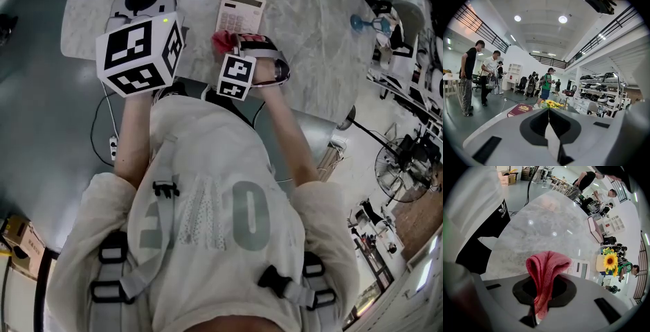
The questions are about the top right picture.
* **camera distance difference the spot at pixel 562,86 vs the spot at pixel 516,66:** 7.0ft
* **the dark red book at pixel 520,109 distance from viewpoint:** 1.3ft
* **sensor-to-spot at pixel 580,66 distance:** 8.3ft
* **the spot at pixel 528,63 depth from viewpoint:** 10.7ft
